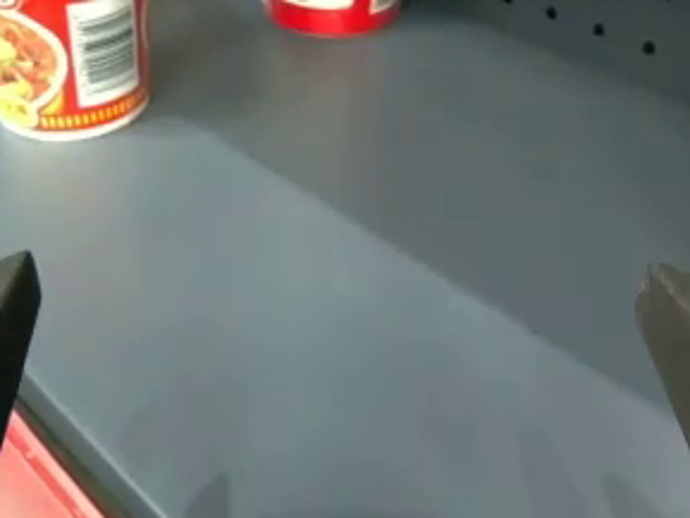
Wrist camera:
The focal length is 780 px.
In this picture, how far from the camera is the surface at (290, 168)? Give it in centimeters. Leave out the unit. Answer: 28.2
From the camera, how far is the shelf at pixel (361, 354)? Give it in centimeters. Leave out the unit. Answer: 21.6
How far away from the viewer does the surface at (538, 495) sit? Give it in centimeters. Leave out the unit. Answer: 18.8
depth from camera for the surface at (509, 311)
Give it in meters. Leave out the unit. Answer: 0.231
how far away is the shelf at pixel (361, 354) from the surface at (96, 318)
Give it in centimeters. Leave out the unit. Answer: 7.8
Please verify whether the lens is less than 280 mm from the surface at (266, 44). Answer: no
